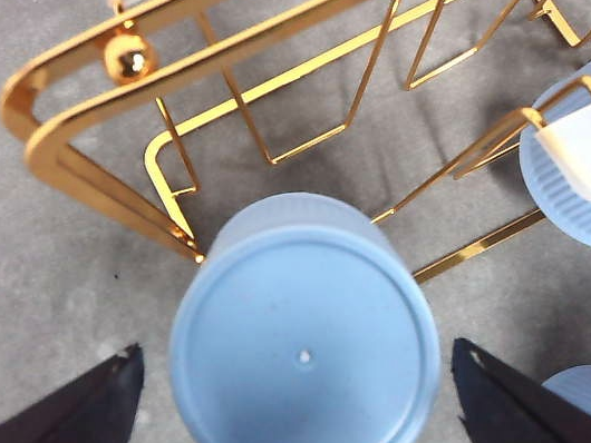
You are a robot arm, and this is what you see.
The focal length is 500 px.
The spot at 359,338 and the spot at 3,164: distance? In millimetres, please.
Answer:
Roughly 237 mm
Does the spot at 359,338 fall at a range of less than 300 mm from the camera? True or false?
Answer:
True
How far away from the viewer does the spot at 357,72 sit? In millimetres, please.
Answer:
Roughly 275 mm
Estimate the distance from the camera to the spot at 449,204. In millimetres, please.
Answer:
Roughly 263 mm
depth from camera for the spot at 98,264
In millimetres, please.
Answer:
Roughly 259 mm
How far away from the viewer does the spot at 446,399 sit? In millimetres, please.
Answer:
Roughly 247 mm
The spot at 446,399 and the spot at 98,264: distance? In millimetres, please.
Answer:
Roughly 187 mm
